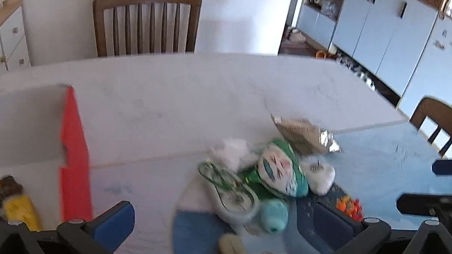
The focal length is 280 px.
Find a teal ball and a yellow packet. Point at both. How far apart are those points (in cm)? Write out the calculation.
Teal ball: at (274, 214), depth ≈ 28.9 cm
Yellow packet: at (21, 211), depth ≈ 22.2 cm
Difference in the image plane ≈ 26.1 cm
Depth difference = 28.9 - 22.2 = 6.7 cm
Total distance = sqrt(difference in the image plane^2 + depth difference^2) = sqrt(26.1^2 + 6.7^2) = 26.9 cm
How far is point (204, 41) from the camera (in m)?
1.30
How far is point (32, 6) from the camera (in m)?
0.85
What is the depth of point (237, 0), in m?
1.21
